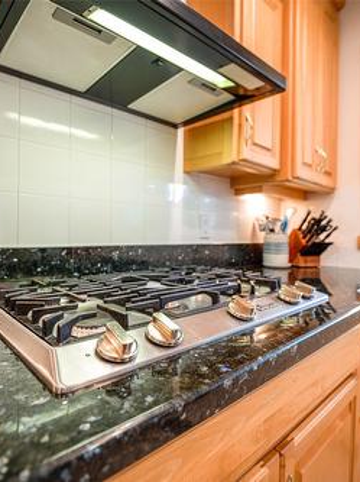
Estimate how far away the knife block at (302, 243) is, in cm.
166.3
